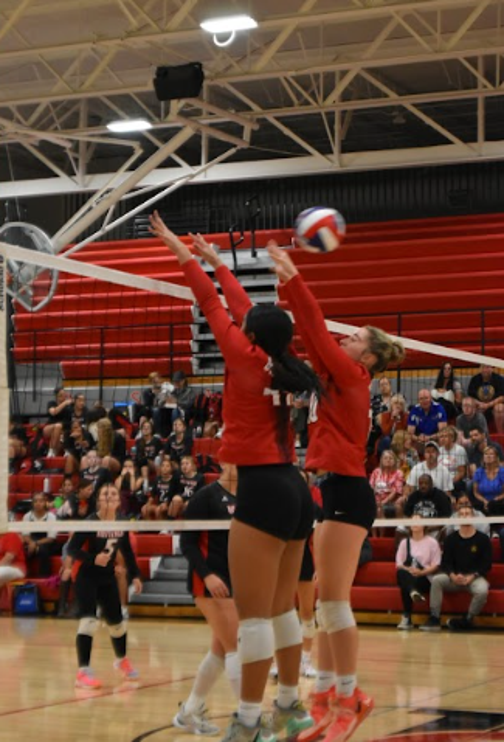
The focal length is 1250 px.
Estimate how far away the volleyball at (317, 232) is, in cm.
629.7
